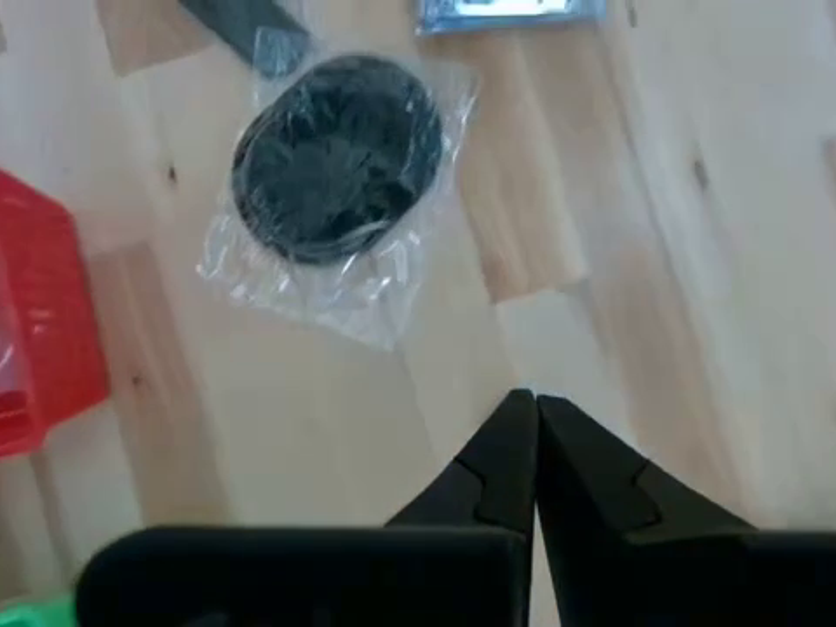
### Jaw opening for the dark disc, in cm? Number only.
10.0

### The dark disc — depth, in cm? Number only.
24.6

